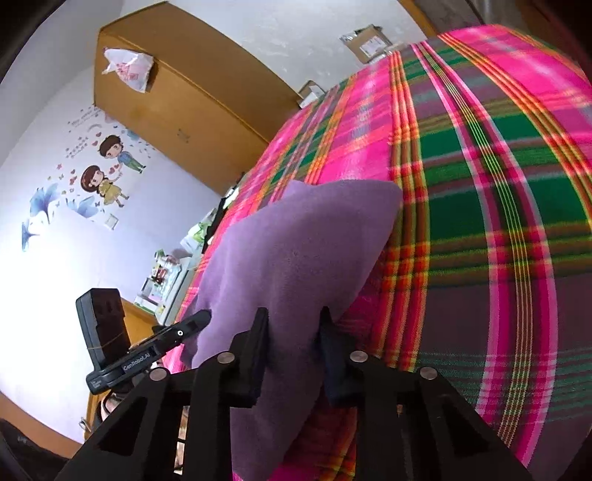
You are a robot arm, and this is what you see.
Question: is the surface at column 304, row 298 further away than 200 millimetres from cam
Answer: no

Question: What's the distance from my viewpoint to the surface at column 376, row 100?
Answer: approximately 278 millimetres

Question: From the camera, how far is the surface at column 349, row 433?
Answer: approximately 93 millimetres

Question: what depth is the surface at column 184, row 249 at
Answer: approximately 1544 millimetres

